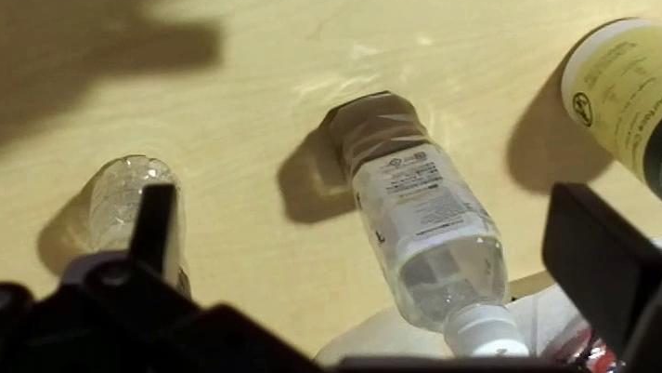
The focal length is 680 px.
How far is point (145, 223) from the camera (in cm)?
13.7
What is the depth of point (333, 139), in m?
0.464
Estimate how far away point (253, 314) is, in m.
0.560
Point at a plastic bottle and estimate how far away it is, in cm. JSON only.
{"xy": [431, 225], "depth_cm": 34.3}
